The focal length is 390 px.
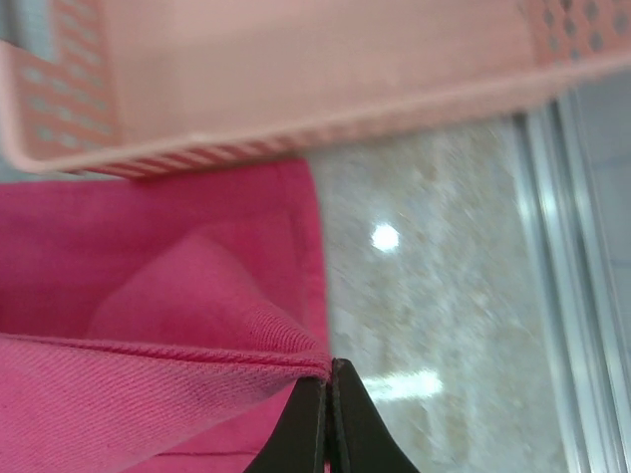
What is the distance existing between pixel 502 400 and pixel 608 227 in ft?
0.409

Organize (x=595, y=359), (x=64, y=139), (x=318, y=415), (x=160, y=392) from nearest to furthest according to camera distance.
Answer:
(x=318, y=415)
(x=160, y=392)
(x=64, y=139)
(x=595, y=359)

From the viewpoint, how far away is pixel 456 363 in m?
0.243

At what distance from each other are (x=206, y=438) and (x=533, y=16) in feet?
1.047

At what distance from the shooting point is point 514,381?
240 millimetres

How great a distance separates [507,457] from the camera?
0.788 feet

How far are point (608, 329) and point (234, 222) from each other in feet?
0.788

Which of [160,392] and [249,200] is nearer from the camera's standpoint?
[160,392]

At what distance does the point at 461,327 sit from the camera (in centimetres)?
24.3

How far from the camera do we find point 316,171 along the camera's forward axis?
251mm

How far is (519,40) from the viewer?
23.7 cm

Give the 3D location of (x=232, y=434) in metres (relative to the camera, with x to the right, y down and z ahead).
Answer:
(-0.049, 0.117, 0.230)

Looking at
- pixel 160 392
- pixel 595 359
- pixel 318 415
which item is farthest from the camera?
pixel 595 359

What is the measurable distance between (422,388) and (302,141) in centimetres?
16.8

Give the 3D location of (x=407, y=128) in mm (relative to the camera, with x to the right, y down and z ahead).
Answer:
(54, -64, 231)

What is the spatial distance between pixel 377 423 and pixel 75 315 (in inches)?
9.50

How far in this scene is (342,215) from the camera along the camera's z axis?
249 millimetres

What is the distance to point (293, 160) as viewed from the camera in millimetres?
250

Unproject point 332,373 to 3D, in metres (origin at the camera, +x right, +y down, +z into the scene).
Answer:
(0.004, 0.030, 0.086)

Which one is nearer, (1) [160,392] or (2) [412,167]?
(1) [160,392]

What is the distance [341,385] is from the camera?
7.7 centimetres

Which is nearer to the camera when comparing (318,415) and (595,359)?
(318,415)

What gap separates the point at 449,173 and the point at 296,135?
0.355 feet
